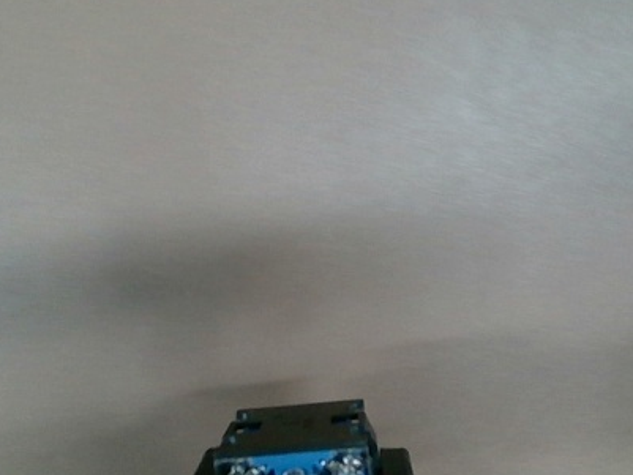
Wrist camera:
Input: how far apart the spot at pixel (469,224) and the spot at pixel (133,27)
Use inches. Leave out the unit.
Output: 4.7
Input: Report the depth value at the spot at pixel (531,79). Use inches. Leave out the unit.
Output: 7.3
Input: What's the distance to the spot at pixel (297,103) from the camera position? Use inches. Leave out the unit.
Output: 7.5
Input: Work out how far the spot at pixel (482,316) is from the camera's viewpoint. Use inches. Leave out the unit.
Output: 7.6
